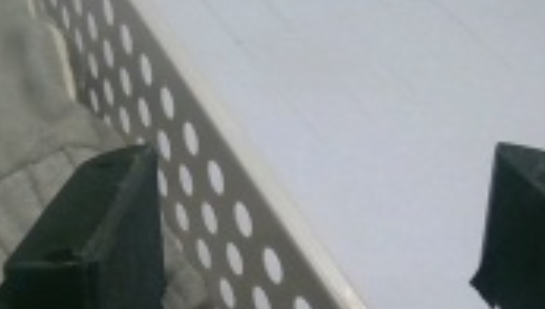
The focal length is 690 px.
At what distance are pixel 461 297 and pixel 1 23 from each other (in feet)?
0.62

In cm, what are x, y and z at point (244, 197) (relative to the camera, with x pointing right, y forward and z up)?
(-0.7, 16.5, -1.1)

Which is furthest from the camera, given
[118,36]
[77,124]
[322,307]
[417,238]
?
[417,238]

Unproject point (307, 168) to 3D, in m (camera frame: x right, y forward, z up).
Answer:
(0.014, 0.284, -0.006)

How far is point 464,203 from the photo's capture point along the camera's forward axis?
28.2 cm

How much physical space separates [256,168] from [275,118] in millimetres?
143

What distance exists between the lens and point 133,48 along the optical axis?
0.679 feet

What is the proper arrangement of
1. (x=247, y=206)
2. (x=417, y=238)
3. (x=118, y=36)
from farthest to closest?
(x=417, y=238), (x=118, y=36), (x=247, y=206)

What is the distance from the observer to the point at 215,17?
1.142ft

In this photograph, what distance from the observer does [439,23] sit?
14.69 inches

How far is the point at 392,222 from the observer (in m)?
0.27

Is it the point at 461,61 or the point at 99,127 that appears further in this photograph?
the point at 461,61

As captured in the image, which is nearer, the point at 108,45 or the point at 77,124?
the point at 77,124

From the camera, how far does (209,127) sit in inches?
6.81

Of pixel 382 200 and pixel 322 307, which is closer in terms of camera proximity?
pixel 322 307

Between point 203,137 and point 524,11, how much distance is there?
0.28 m

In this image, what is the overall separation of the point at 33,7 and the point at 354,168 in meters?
0.14

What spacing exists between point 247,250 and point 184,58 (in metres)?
0.05

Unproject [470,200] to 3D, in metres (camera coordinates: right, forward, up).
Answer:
(0.083, 0.285, -0.019)

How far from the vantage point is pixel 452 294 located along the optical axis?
0.25 metres

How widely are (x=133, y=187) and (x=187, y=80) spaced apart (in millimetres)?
84

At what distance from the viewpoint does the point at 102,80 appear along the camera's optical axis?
9.52 inches

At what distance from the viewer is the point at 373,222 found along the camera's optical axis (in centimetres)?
26.8
